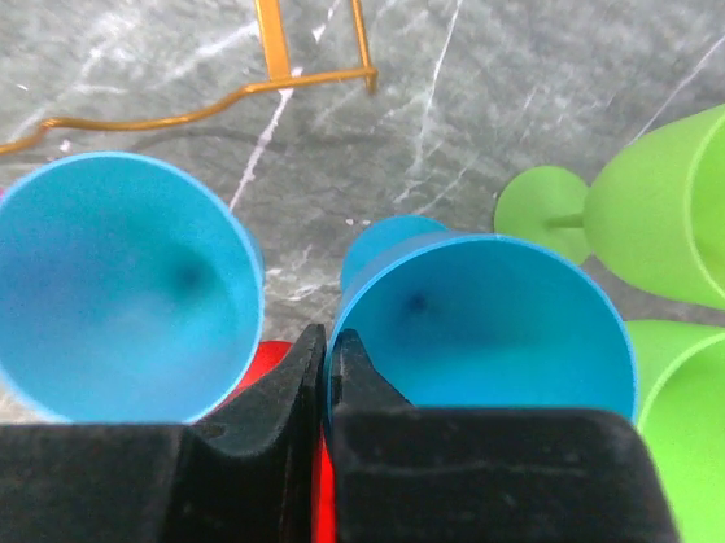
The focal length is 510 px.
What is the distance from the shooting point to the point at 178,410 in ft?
0.514

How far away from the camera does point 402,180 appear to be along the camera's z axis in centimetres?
32.5

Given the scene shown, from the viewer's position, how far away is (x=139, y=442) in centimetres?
3.2

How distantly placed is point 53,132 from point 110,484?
1.054ft

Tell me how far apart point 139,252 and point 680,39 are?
0.373 m

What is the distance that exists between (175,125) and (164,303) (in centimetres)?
12.1

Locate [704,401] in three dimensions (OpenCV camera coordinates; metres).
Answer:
(0.157, 0.060, 0.234)

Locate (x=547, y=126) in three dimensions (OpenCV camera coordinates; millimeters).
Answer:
(122, -96, 339)

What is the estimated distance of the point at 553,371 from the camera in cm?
15.9

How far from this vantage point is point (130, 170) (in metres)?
0.155

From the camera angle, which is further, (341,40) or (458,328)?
(341,40)

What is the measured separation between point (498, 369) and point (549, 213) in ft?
0.626

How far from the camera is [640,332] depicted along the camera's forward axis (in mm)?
209

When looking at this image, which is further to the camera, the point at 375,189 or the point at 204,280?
the point at 375,189

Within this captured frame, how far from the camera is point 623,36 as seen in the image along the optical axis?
34.4cm

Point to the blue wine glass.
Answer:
(485,332)

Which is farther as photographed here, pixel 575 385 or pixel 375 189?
pixel 375 189

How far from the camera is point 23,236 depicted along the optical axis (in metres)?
0.153
